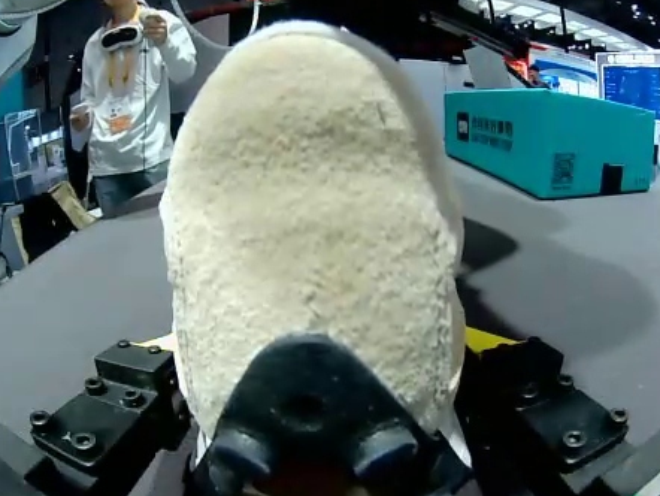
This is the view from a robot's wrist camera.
Q: please estimate depth for the spot at pixel (138,205)
Give it in metres. Round it.
A: 0.42 m
Q: Looking at this photo, would you say the spot at pixel (105,147) is nearer to the camera than the spot at pixel (300,224)?
A: No
Q: how much further is the spot at pixel (460,150) than the spot at pixel (368,153) from the cam
Give it in metres. Round it.
A: 0.51 m
Q: How far into the scene is the spot at pixel (154,374), counting from the camera in metres? Round it.
A: 0.07 m
Q: Length of the straight line joining the spot at pixel (368,153) and the spot at pixel (138,205) in metres? Round it.
A: 0.48 m
Q: What's the z-distance of the spot at pixel (203,318) from the camera in metres? Round it.
A: 0.06 m
Q: Compute the norm of the vector from the spot at pixel (154,374) to the spot at pixel (300,224). Give it in metres. Round it.
A: 0.05 m
